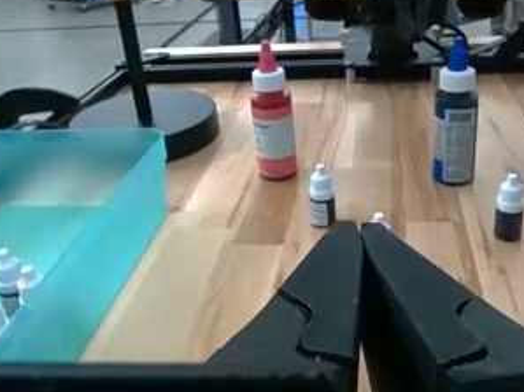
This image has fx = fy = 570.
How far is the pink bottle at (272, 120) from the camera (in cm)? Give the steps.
Real size ≈ 12.1 cm
Edges: (263, 41), (280, 180)
Size in pixels = √((280 - 263)² + (180 - 41)²) = 140 px
Distance = focal length · real size / size in pixels = 570 · 12.1 / 140 = 49.3 cm
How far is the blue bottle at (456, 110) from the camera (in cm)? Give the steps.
Real size ≈ 12.0 cm
Edges: (453, 184), (459, 38)
Size in pixels = √((459 - 453)² + (184 - 38)²) = 146 px
Distance = focal length · real size / size in pixels = 570 · 12.0 / 146 = 46.8 cm
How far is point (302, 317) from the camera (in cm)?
6.7
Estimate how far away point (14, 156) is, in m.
0.478
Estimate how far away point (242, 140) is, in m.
0.591
